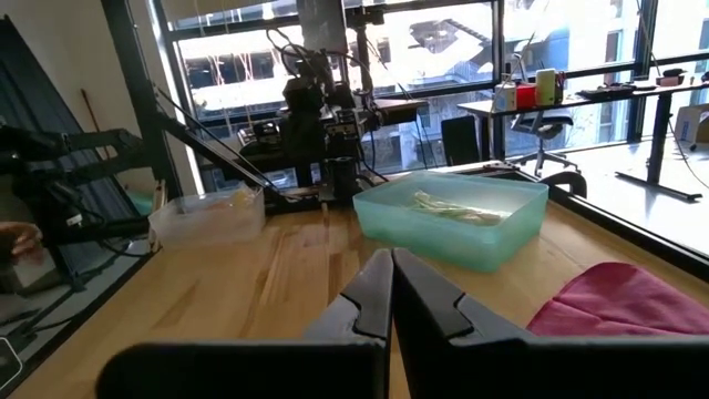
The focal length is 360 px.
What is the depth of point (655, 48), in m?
3.544
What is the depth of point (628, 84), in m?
2.509
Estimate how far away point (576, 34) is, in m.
3.516
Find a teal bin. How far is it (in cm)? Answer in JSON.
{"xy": [471, 245], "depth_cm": 44.8}
